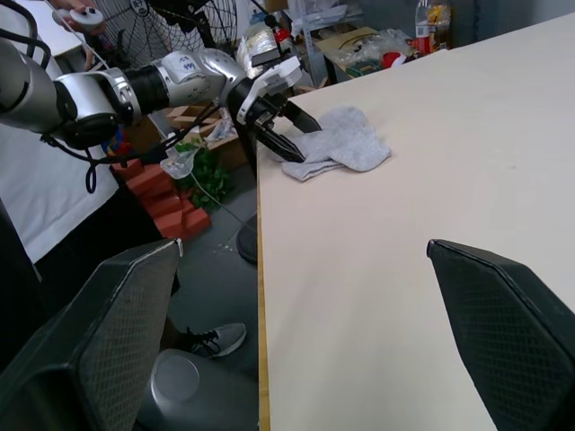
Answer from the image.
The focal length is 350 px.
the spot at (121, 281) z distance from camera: 0.067m
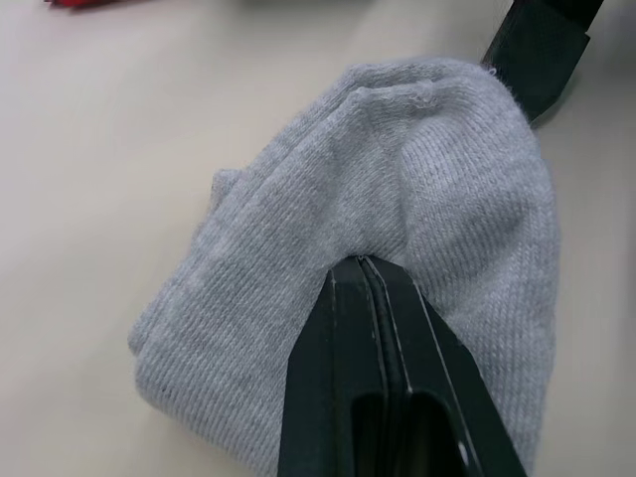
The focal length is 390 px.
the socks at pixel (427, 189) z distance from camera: 0.088m
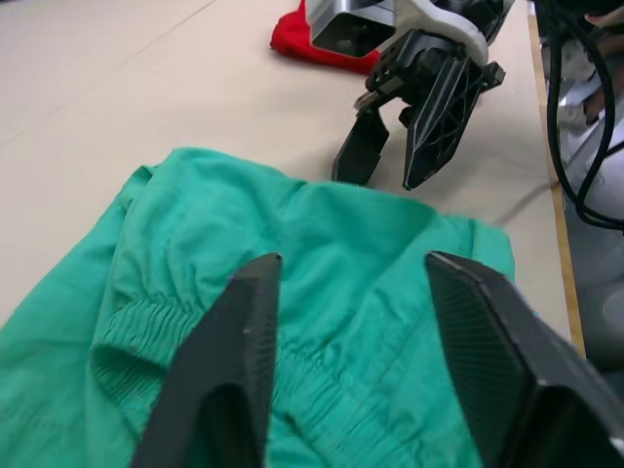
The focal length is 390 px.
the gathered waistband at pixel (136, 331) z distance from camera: 0.159m
